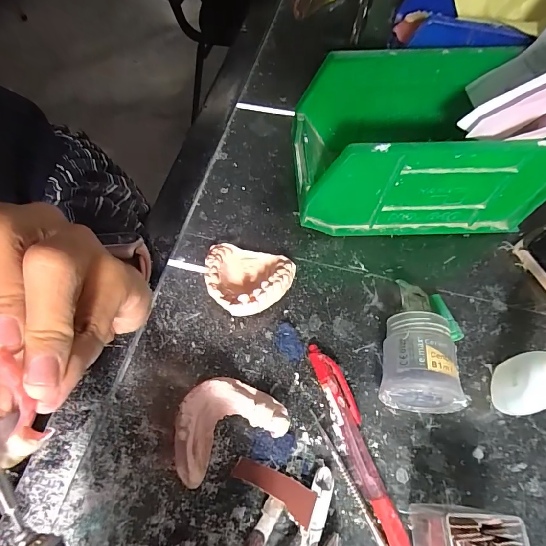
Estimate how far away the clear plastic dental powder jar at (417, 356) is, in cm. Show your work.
Opposite edges: (421, 311), (421, 413)
Physical size ≈ 6.3 cm
Size in the image = 413 − 311 = 102 px
Focal length ≈ 370 px
Depth = focal length × physical size ÷ size in the image = 370 × 6.3 ÷ 102 = 22.9 cm
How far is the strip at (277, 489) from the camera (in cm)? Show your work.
Opposite edges: (238, 461), (312, 513)
Physical size ≈ 5.2 cm
Size in the image = √((312 − 238)² + (513 − 461)²) = 90 px
Depth = focal length × physical size ÷ size in the image = 370 × 5.2 ÷ 90 = 21.4 cm
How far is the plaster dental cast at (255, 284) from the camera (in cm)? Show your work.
Opposite edges: (204, 277), (295, 277)
Physical size ≈ 6.5 cm
Size in the image = 295 − 204 = 91 px
Depth = focal length × physical size ÷ size in the image = 370 × 6.5 ÷ 91 = 26.4 cm
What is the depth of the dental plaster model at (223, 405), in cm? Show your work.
Opposite edges: (175, 471), (284, 405)
Physical size ≈ 7.6 cm
Size in the image = √((284 − 175)² + (471 − 405)²) = 127 px
Depth = focal length × physical size ÷ size in the image = 370 × 7.6 ÷ 127 = 22.1 cm
